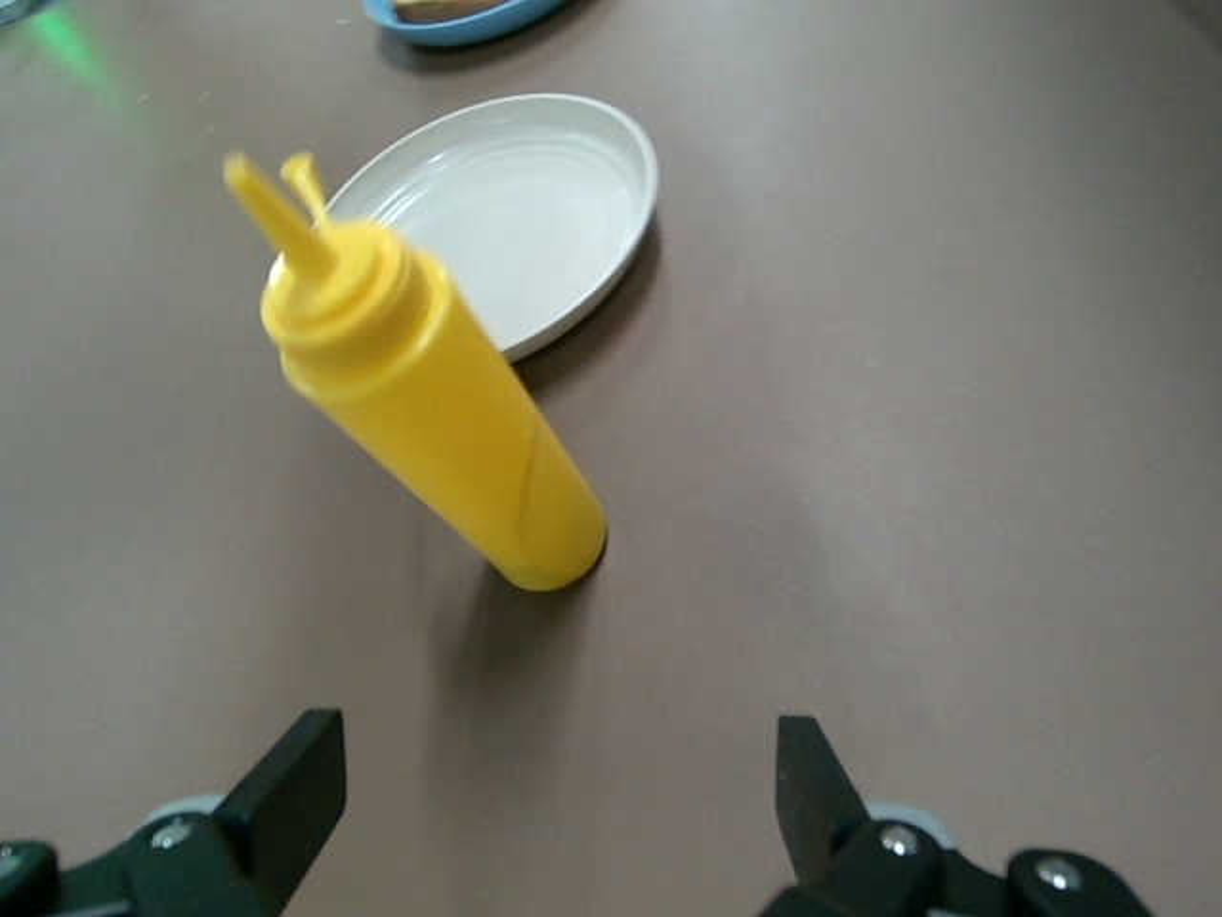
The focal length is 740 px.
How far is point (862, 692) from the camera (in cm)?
22.7
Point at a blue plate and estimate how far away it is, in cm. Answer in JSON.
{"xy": [422, 37], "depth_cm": 51.6}
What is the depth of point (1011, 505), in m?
0.246
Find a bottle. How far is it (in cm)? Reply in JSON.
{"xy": [379, 339], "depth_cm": 16.3}
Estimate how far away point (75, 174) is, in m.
0.583
